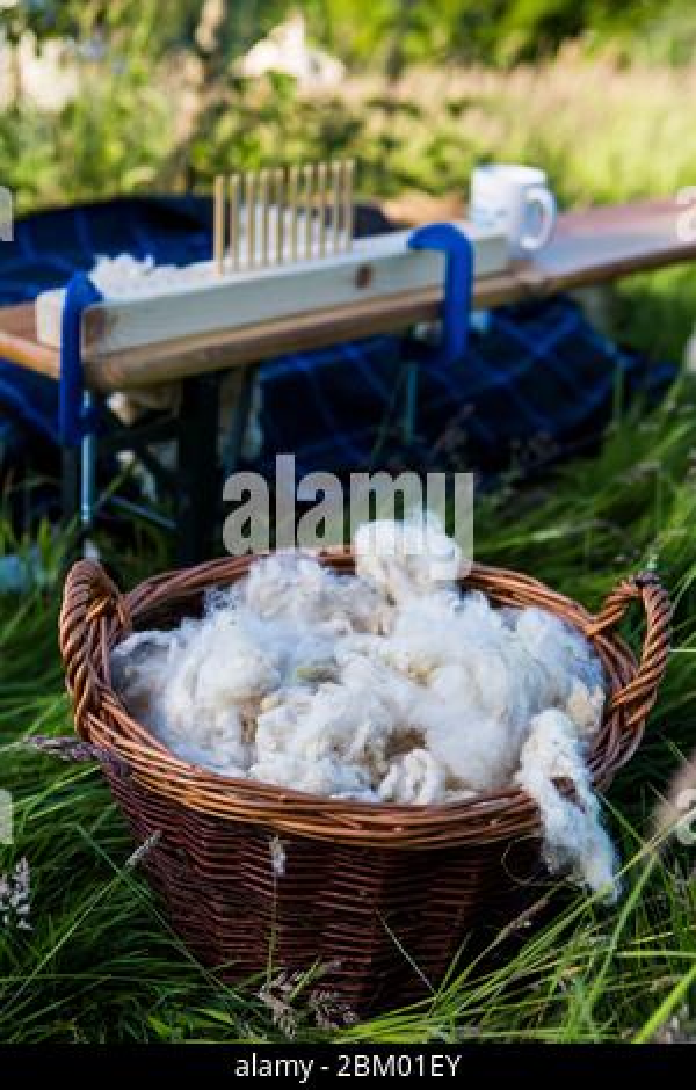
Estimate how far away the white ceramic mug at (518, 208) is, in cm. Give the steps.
Endpoints: (521, 165), (521, 253)
True size ≈ 18.1 cm
Apparent size = 253 − 165 = 88 px
Focal length ≈ 1500 px
Depth = focal length × true size ÷ apparent size = 1500 × 18.1 ÷ 88 = 308.5 cm
